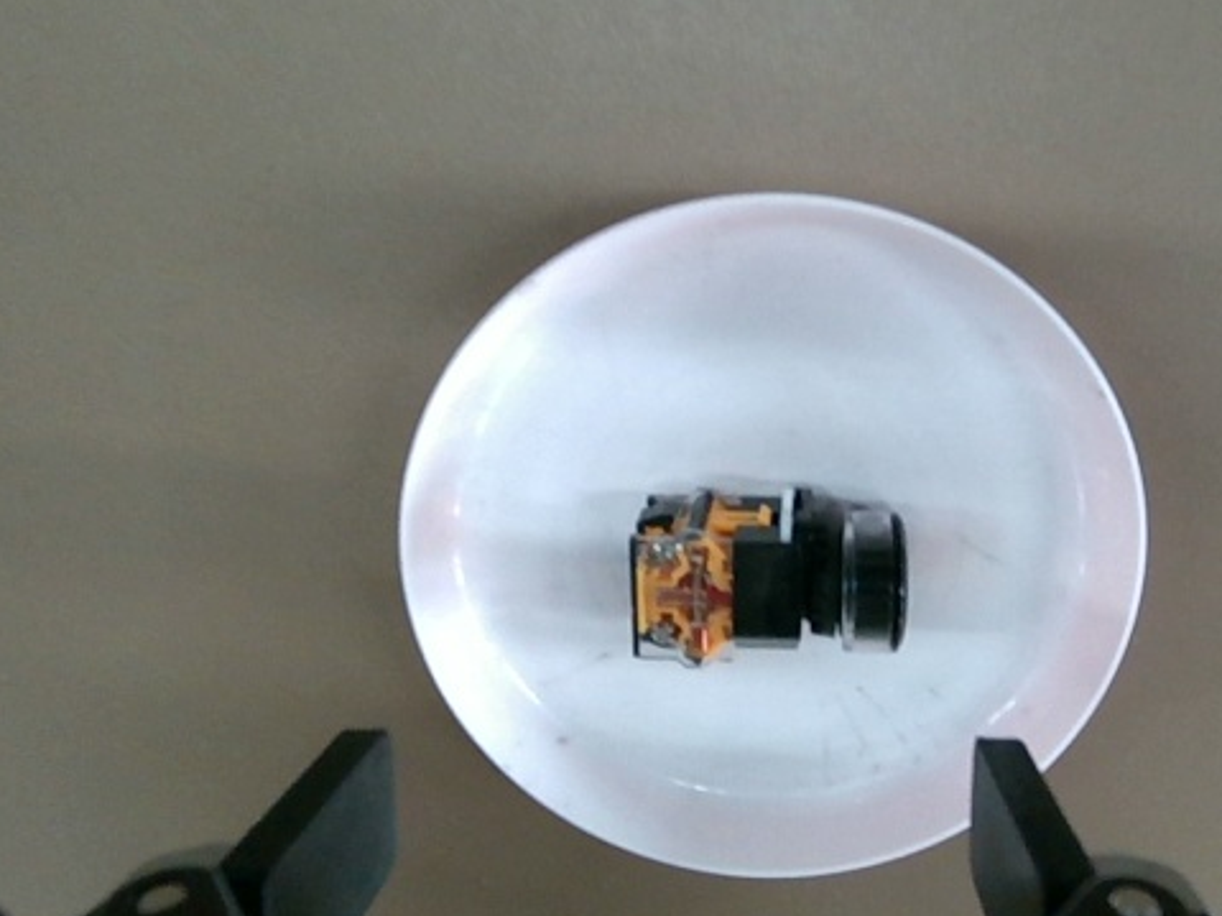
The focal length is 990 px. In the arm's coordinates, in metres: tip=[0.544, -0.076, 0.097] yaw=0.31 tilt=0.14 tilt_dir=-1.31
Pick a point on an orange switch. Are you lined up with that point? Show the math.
Orange switch: at (769, 575)
Going straight down, the gripper lands at: (709, 571)
Error right in the image ≈ 0.015 m
Error up in the image ≈ 0.000 m
Image right, in the arm's axes = (cos(yaw), sin(yaw)) = (cos(0.31), sin(0.31)) = (0.952, 0.305)
Image up, in the arm's axes = (-sin(yaw), cos(yaw)) = (-0.305, 0.952)
Move = error right · image right + error up · image up = 0.015 · (0.952, 0.305) + 0.000 · (-0.305, 0.952) = (0.014, 0.005) m
Target = tip + move = (0.544, -0.076) + (0.014, 0.005) = (0.558, -0.071) m
Distance to move = √(0.014² + 0.005²) = 0.015 m
Lined up (within 0.02 m)? 0.015 < 0.02, so yes
